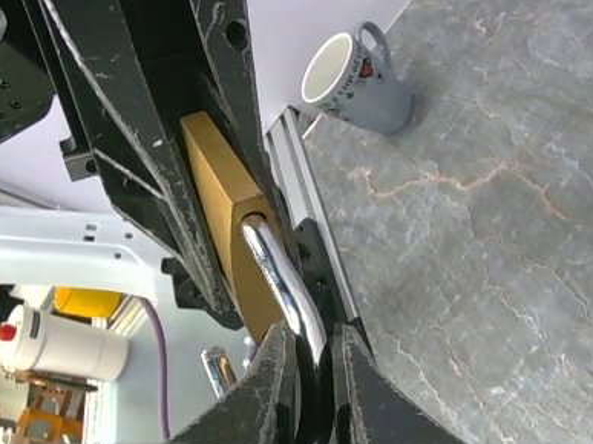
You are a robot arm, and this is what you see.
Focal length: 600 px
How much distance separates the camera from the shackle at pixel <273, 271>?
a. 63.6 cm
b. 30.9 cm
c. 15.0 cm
c

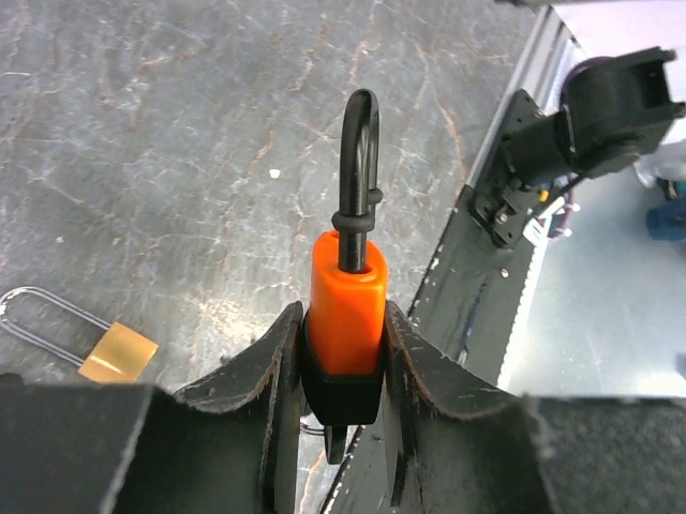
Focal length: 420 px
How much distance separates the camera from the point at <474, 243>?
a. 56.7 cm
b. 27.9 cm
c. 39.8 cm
c

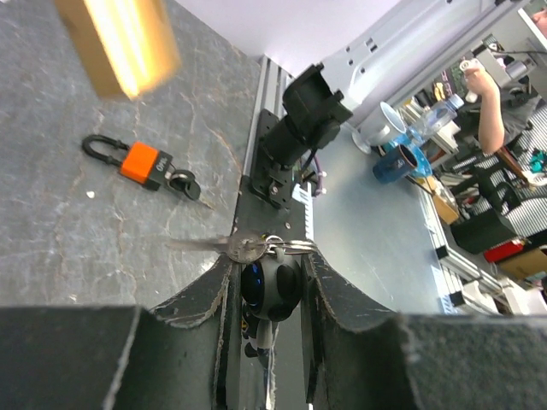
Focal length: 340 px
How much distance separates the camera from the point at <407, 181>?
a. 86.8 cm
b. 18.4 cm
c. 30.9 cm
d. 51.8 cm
a

